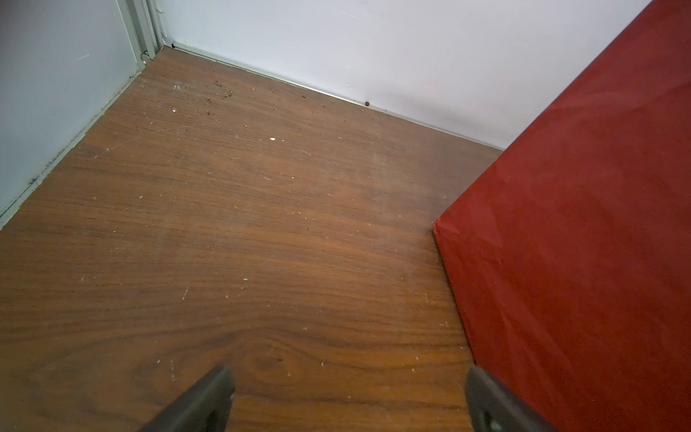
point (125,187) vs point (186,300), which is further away point (125,187)
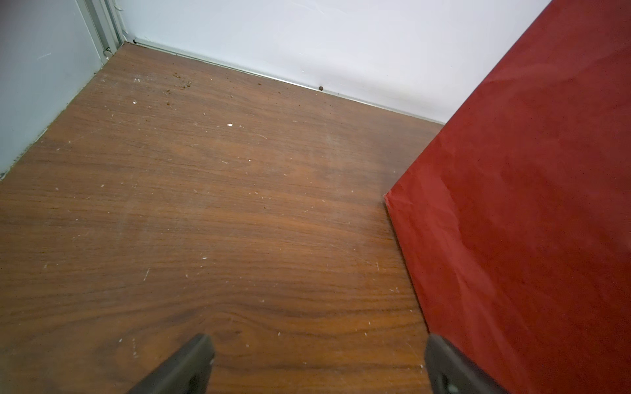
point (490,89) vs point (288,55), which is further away point (288,55)
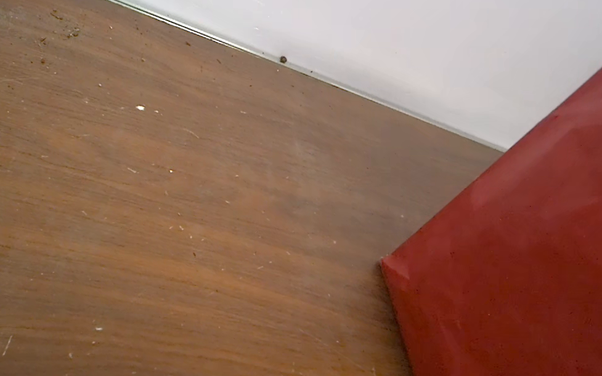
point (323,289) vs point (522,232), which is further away point (323,289)
